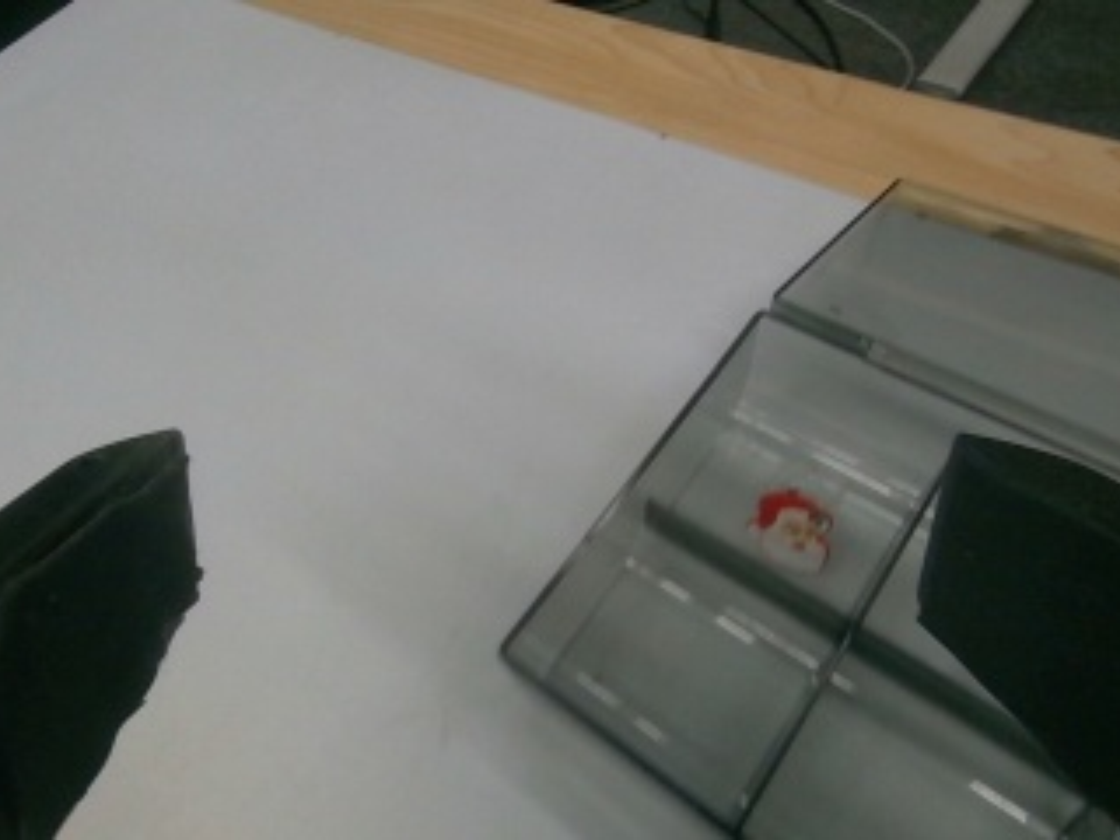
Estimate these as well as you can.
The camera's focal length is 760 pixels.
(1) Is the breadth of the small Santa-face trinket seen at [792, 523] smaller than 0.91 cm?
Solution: no
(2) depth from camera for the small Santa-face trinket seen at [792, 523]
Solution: Roughly 8.8 in from the viewpoint.
